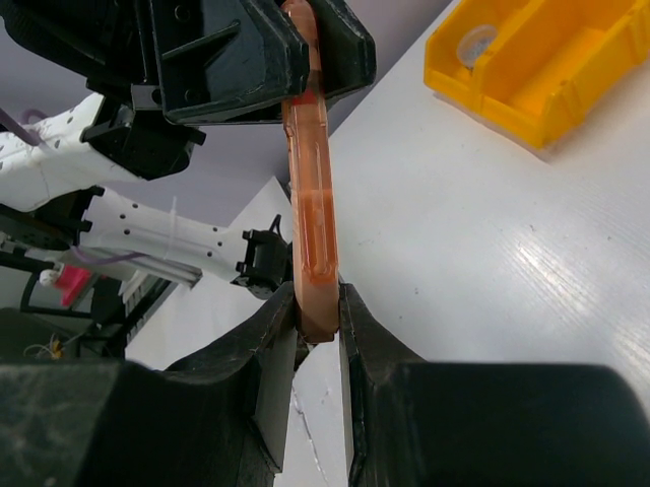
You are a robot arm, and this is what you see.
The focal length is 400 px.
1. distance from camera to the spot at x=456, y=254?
509 millimeters
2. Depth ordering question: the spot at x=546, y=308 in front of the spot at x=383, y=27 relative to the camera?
yes
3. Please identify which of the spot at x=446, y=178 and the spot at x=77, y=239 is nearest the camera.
the spot at x=77, y=239
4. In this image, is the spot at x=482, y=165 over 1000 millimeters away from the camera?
no
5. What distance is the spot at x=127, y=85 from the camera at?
248 millimeters
